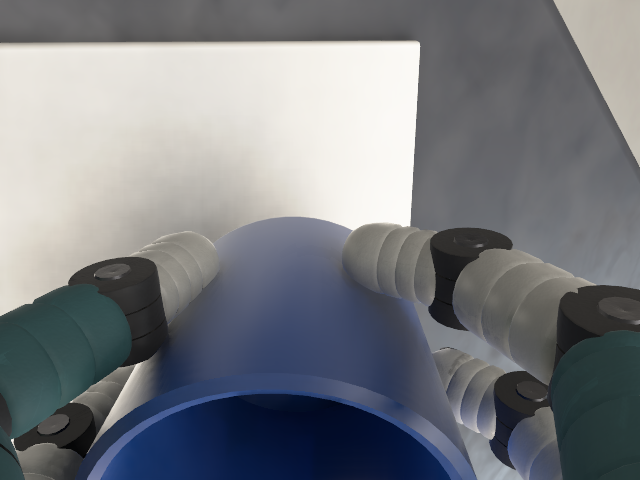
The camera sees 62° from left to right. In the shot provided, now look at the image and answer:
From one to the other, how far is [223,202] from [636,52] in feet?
5.548

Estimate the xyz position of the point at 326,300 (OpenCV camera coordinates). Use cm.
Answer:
(0.1, 1.2, 10.7)

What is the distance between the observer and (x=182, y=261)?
0.113 meters

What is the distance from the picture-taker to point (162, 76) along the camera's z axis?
160 mm

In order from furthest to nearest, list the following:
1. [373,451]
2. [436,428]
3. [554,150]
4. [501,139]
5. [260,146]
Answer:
1. [554,150]
2. [501,139]
3. [260,146]
4. [373,451]
5. [436,428]

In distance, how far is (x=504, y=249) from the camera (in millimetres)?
102

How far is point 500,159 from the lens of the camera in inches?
10.09

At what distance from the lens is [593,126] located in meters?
0.286

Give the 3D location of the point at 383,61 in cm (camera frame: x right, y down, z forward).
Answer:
(2.4, -6.6, 19.9)

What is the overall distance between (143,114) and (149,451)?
95 millimetres

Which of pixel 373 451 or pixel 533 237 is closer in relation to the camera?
pixel 373 451

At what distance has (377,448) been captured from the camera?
5.84 inches

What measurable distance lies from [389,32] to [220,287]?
0.441 ft

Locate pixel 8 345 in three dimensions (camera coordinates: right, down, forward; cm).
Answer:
(-4.7, 1.6, 8.1)

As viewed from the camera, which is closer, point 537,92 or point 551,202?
point 537,92

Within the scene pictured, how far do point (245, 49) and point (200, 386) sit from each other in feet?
0.397

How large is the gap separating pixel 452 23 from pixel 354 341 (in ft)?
0.552

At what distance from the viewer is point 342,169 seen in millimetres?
204

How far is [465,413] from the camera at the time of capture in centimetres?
12.5

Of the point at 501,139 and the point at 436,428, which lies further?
the point at 501,139

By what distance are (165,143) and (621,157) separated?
0.866 feet

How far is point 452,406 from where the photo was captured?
0.420 feet

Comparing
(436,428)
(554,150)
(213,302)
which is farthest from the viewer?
(554,150)
